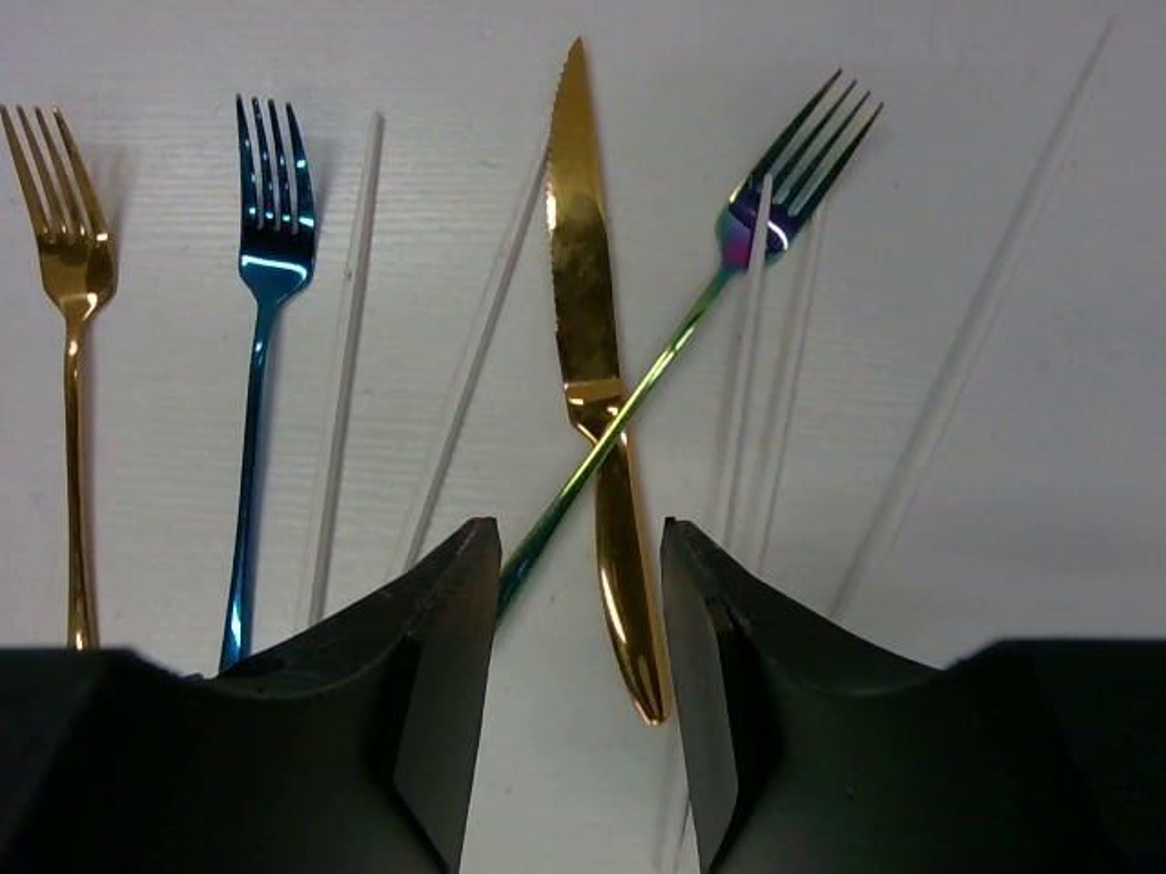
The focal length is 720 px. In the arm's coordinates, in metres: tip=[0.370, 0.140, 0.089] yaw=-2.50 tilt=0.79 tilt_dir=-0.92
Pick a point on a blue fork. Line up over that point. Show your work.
Blue fork: at (277, 237)
Spot straight below the gripper: (583, 482)
Offset right in the image ≈ -0.095 m
Offset up in the image ≈ 0.078 m
Image right, in the arm's axes = (cos(yaw), sin(yaw)) = (cos(-2.50), sin(-2.50)) = (-0.801, -0.598)
Image up, in the arm's axes = (-sin(yaw), cos(yaw)) = (0.598, -0.801)
Move = offset right * image right + offset up * image up = -0.095 * (-0.801, -0.598) + 0.078 * (0.598, -0.801) = (0.123, -0.006) m
Goal = tip + move = (0.370, 0.140) + (0.123, -0.006) = (0.493, 0.134) m
Distance to move = sqrt(0.123^2 + (-0.006)^2) = 0.123 m
Lined up before the move (within 0.02 m)? 0.123 >= 0.02, so no
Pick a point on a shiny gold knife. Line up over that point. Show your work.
Shiny gold knife: at (580, 268)
Spot straight below the gripper: (583, 482)
Offset right in the image ≈ 0.000 m
Offset up in the image ≈ 0.067 m
Image right, in the arm's axes = (cos(yaw), sin(yaw)) = (cos(-2.50), sin(-2.50)) = (-0.801, -0.598)
Image up, in the arm's axes = (-sin(yaw), cos(yaw)) = (0.598, -0.801)
Move = offset right * image right + offset up * image up = 0.000 * (-0.801, -0.598) + 0.067 * (0.598, -0.801) = (0.040, -0.054) m
Goal = tip + move = (0.370, 0.140) + (0.040, -0.054) = (0.410, 0.086) m
Distance to move = sqrt(0.040^2 + (-0.054)^2) = 0.067 m
Lined up before the move (within 0.02 m)? 0.067 >= 0.02, so no
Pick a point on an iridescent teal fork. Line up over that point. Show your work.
Iridescent teal fork: at (808, 155)
Spot straight below the gripper: (583, 482)
Offset right in the image ≈ 0.070 m
Offset up in the image ≈ 0.101 m
Image right, in the arm's axes = (cos(yaw), sin(yaw)) = (cos(-2.50), sin(-2.50)) = (-0.801, -0.598)
Image up, in the arm's axes = (-sin(yaw), cos(yaw)) = (0.598, -0.801)
Move = offset right * image right + offset up * image up = 0.070 * (-0.801, -0.598) + 0.101 * (0.598, -0.801) = (0.004, -0.123) m
Goal = tip + move = (0.370, 0.140) + (0.004, -0.123) = (0.374, 0.017) m
Distance to move = sqrt(0.004^2 + (-0.123)^2) = 0.123 m
Lined up before the move (within 0.02 m)? 0.123 >= 0.02, so no
